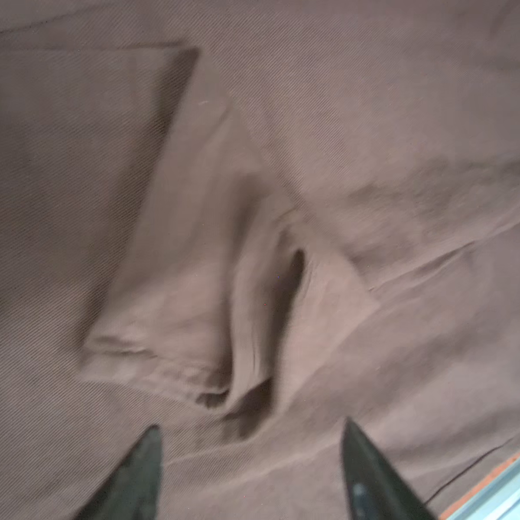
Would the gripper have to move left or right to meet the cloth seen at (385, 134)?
right
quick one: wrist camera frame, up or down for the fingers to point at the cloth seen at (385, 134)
up
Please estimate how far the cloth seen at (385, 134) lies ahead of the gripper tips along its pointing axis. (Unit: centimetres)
16.2 centimeters
